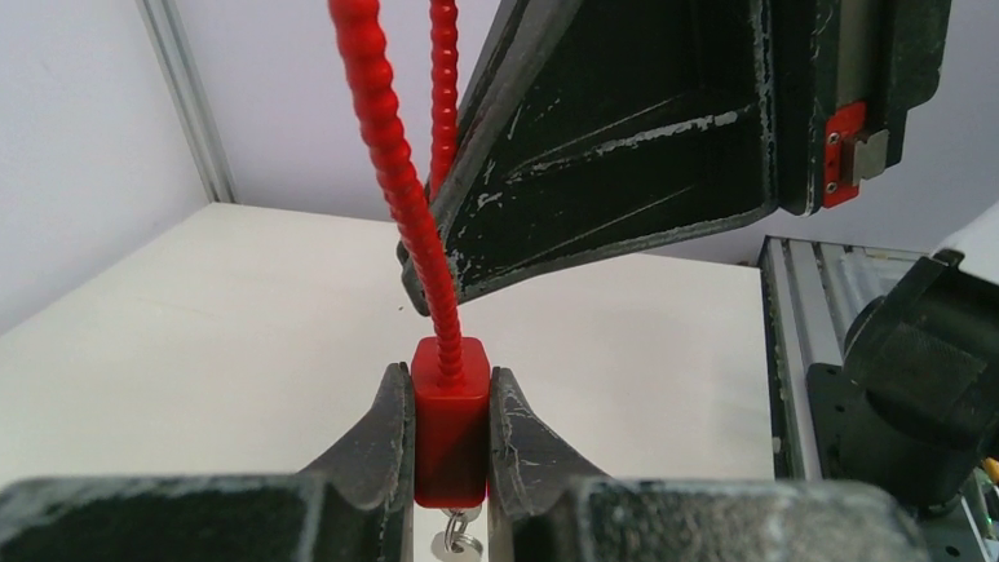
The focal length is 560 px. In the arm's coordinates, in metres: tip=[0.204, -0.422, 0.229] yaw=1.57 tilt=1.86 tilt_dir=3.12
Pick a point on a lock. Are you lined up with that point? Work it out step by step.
Lock: at (449, 428)
Spot straight below the gripper: (458, 377)
Error right in the image ≈ -0.001 m
Error up in the image ≈ -0.029 m
Image right, in the arm's axes = (cos(yaw), sin(yaw)) = (cos(1.57), sin(1.57)) = (0.001, 1.000)
Image up, in the arm's axes = (-sin(yaw), cos(yaw)) = (-1.000, 0.001)
Move = error right · image right + error up · image up = -0.001 · (0.001, 1.000) + (-0.029) · (-1.000, 0.001) = (0.029, -0.001) m
Target = tip + move = (0.204, -0.422) + (0.029, -0.001) = (0.233, -0.423) m
Length of the move = √(0.029² + (-0.001)²) = 0.029 m
Lined up (within 0.02 m)? 0.029 ≥ 0.02, so no
